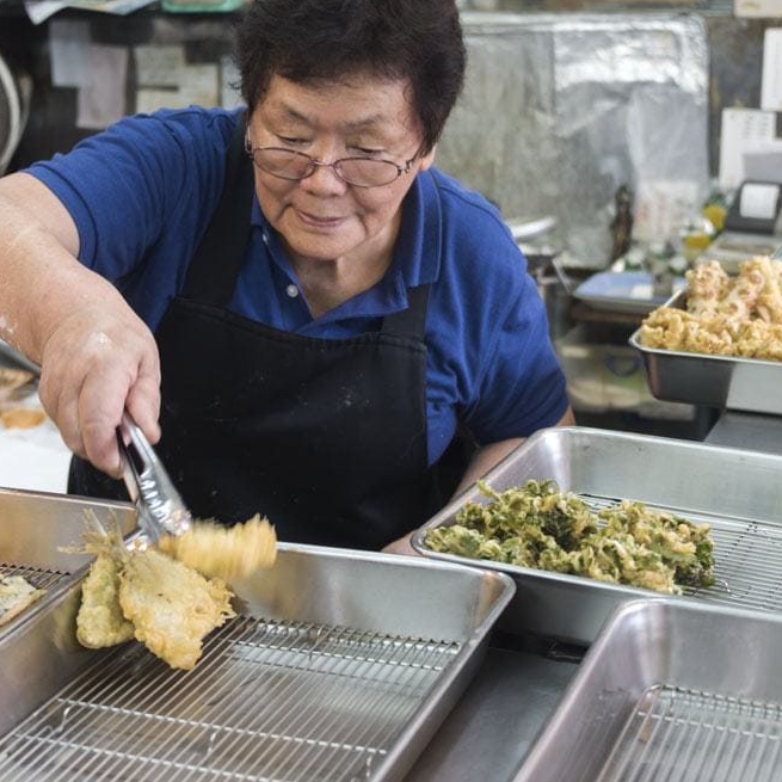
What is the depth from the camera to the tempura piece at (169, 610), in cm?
151.9
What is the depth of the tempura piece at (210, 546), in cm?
158.2
